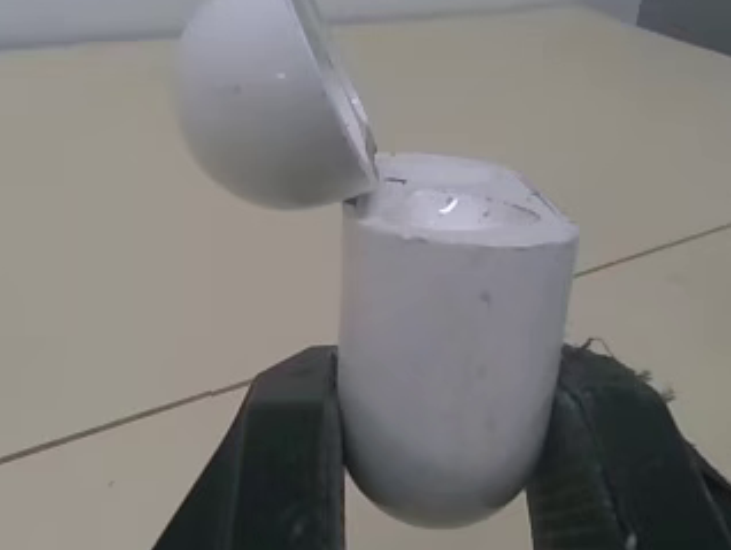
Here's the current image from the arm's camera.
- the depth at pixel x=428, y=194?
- around 3.1 inches
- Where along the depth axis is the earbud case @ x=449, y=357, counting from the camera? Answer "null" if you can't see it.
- around 2.9 inches
